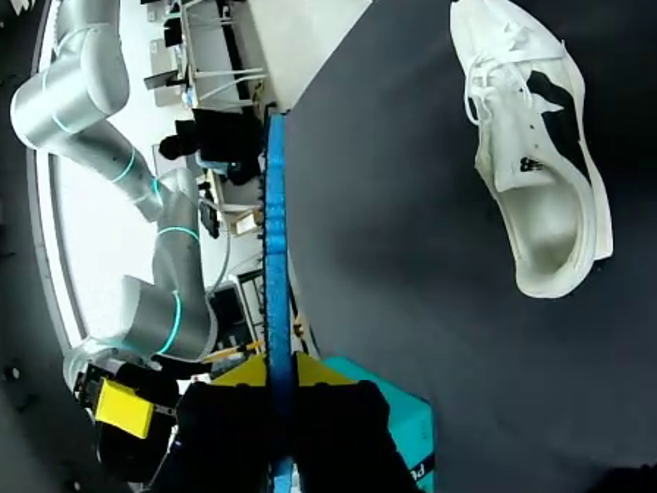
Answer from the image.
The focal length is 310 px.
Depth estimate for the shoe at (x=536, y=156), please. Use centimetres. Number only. 17.8
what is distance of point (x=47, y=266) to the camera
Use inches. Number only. 80.4
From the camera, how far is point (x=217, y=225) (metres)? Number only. 2.764
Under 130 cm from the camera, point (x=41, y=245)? no
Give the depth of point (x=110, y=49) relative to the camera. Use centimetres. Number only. 27.5
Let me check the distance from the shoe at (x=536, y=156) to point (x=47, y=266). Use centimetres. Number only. 336.8
